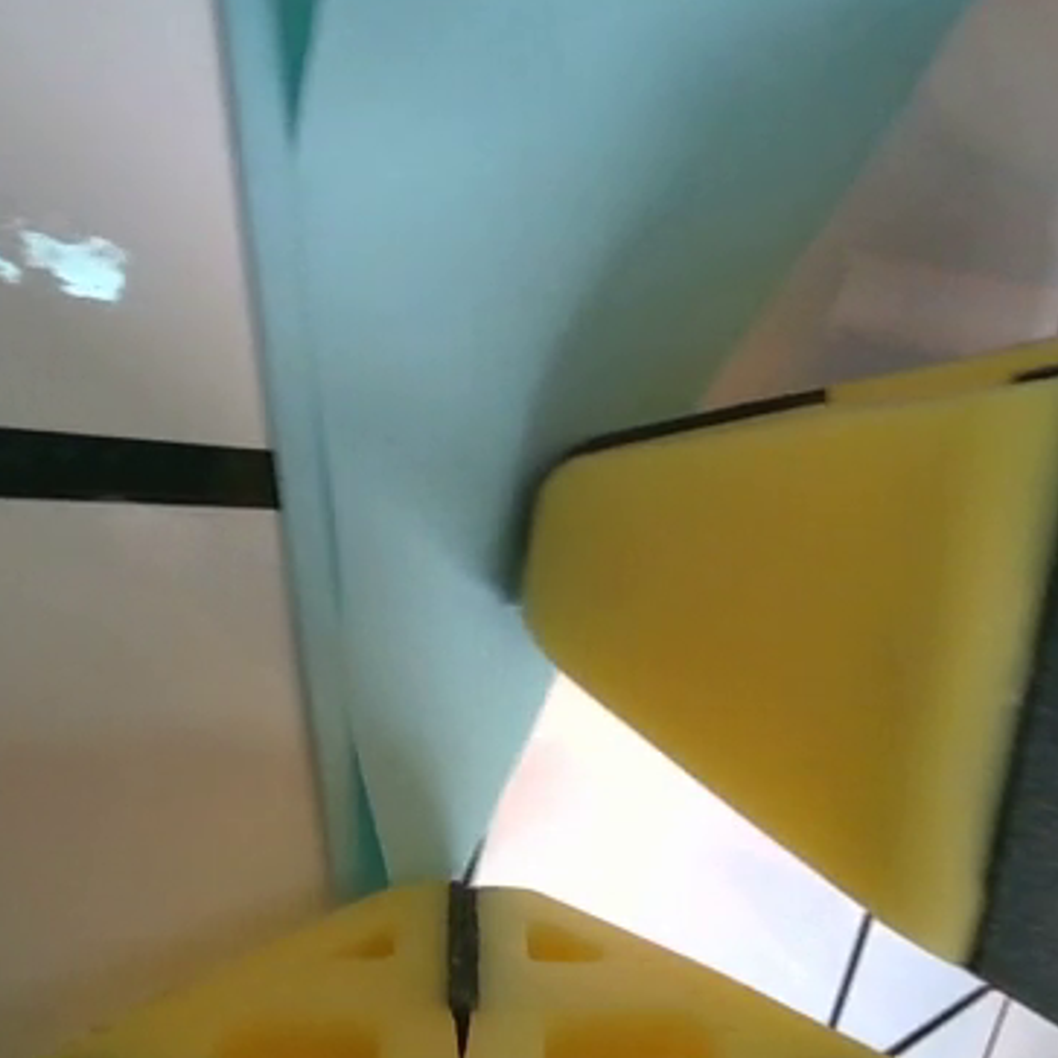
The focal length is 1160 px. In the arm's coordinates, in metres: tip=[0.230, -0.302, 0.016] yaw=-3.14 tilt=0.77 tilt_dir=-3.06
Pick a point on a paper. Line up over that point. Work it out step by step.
Paper: pixel (511, 228)
Spot straight below the gripper: (404, 901)
Error right in the picture ≈ 0.012 m
Error up in the picture ≈ 0.055 m
Picture right, in the arm's axes = (cos(yaw), sin(yaw)) = (cos(-3.14), sin(-3.14)) = (-1.000, -0.002)
Picture up, in the arm's axes = (-sin(yaw), cos(yaw)) = (0.002, -1.000)
Move = error right · picture right + error up · picture up = 0.012 · (-1.000, -0.002) + 0.055 · (0.002, -1.000) = (-0.012, -0.055) m
Target = tip + move = (0.230, -0.302) + (-0.012, -0.055) = (0.218, -0.357) m
Distance to move = √((-0.012)² + (-0.055)²) = 0.056 m
Lined up before moving (within 0.02 m)? 0.056 ≥ 0.02, so no
